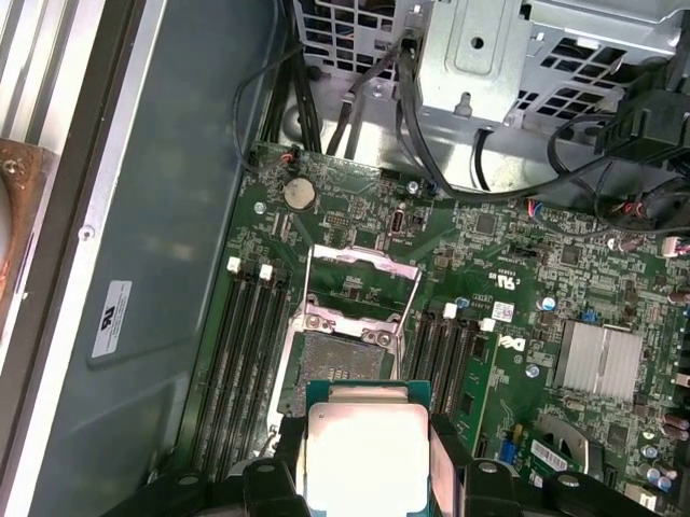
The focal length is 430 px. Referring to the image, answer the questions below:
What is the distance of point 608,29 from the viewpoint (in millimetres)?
204

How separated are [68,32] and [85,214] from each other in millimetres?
267

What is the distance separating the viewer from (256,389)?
0.882 ft

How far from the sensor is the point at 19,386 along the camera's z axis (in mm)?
126

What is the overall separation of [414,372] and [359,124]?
172mm

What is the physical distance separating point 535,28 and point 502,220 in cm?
11.3

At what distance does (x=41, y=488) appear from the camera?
0.148 m

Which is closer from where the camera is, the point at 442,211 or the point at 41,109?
the point at 442,211

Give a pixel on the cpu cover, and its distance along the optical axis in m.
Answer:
[350,319], 0.269 m

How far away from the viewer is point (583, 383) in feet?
0.850

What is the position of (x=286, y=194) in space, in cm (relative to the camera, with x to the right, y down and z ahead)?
(-3.6, -4.4, 27.7)

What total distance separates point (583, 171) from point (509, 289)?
85 mm

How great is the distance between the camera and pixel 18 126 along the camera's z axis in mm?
306

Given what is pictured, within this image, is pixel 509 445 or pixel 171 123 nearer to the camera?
pixel 171 123

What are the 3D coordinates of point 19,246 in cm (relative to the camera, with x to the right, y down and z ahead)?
(-22.5, -1.2, 29.5)

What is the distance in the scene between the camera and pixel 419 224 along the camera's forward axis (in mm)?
278

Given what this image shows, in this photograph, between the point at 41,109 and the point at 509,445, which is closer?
the point at 509,445

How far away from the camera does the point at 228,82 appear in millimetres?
222
